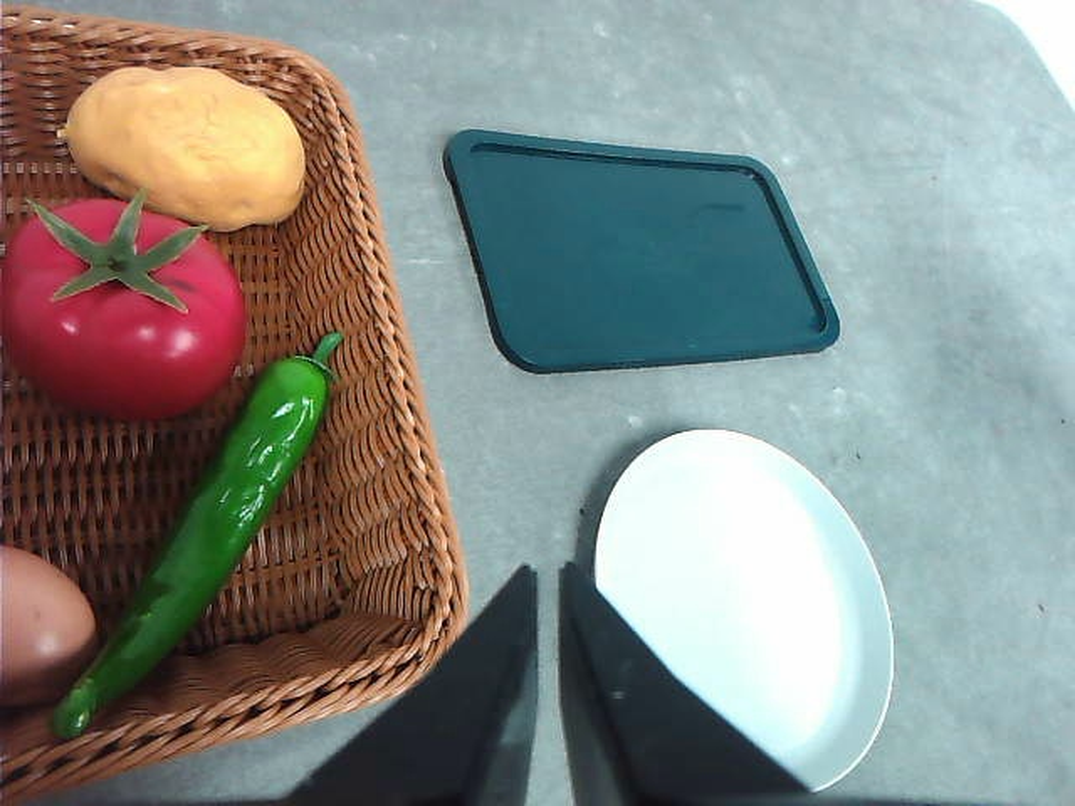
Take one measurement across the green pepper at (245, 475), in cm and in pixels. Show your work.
Physical size: about 16.3 cm
Endpoints: (103, 708), (334, 331)
Size in pixels = sqrt((334 - 103)^2 + (708 - 331)^2) = 442 px
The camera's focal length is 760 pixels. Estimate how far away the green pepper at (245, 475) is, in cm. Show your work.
Depth = focal length * physical size / size in pixels = 760 * 16.3 / 442 = 28.0 cm
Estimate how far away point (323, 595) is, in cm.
31.6
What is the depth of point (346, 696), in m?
0.26
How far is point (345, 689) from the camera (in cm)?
25.5
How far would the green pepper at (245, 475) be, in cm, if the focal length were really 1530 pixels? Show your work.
Depth = focal length * physical size / size in pixels = 1530 * 16.3 / 442 = 56.4 cm
